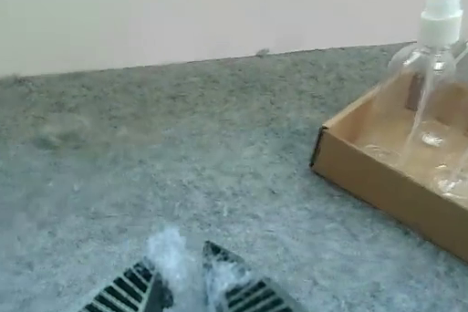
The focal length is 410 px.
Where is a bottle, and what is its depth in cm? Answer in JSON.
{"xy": [400, 126], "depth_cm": 37.0}
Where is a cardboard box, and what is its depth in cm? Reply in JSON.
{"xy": [402, 192], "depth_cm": 27.6}
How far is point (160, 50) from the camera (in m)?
0.433
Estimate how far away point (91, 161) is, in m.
0.326
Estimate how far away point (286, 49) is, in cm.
46.9
